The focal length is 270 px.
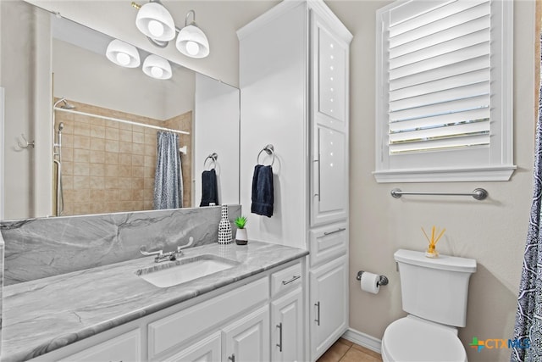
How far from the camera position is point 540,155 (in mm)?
1234

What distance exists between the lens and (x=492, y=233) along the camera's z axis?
1.56 m

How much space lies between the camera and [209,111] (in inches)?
73.4

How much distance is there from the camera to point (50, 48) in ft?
3.91

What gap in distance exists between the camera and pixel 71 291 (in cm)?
101

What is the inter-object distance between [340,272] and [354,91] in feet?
4.56

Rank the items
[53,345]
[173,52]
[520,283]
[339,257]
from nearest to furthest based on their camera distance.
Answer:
1. [53,345]
2. [520,283]
3. [173,52]
4. [339,257]

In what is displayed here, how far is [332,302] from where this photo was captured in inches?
74.2

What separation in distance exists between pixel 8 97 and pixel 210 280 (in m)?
1.10

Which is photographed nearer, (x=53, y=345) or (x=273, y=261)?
(x=53, y=345)

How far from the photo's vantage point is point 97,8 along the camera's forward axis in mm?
1351

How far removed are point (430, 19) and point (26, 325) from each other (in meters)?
2.48

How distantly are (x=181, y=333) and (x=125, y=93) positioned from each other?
123cm

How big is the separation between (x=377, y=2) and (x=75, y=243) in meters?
2.45

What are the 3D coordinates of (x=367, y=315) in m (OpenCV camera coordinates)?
(0.73, 1.02, 2.01)

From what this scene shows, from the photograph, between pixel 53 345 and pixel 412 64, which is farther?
pixel 412 64

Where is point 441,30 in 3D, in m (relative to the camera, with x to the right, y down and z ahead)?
(1.08, -0.96, 1.69)

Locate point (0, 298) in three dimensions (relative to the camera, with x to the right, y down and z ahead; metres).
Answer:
(-0.60, 0.26, 0.59)

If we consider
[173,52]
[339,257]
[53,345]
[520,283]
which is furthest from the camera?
[339,257]

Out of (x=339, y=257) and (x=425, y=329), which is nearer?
(x=425, y=329)

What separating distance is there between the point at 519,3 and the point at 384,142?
1.00 m

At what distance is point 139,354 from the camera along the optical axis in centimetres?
89

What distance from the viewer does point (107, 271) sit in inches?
48.2
